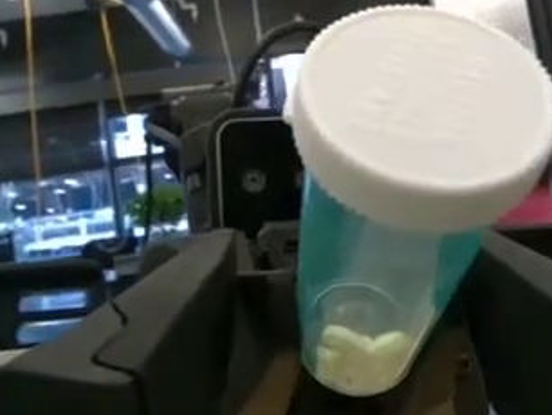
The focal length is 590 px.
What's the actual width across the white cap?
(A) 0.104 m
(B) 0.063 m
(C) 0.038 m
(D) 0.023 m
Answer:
D
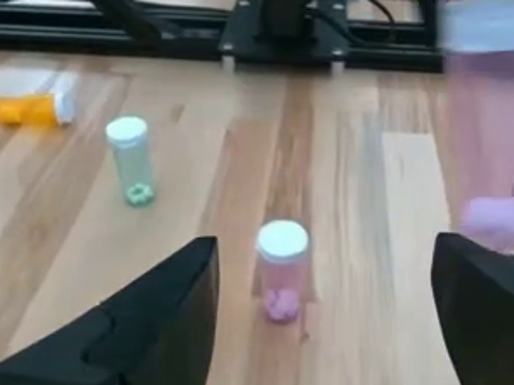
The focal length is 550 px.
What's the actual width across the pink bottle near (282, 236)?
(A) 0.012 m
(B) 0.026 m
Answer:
B
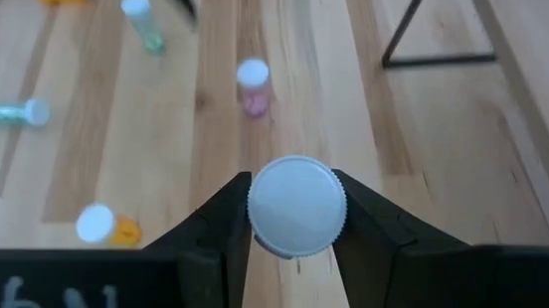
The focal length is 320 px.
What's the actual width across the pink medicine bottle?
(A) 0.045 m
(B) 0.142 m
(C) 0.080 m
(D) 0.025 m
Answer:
D
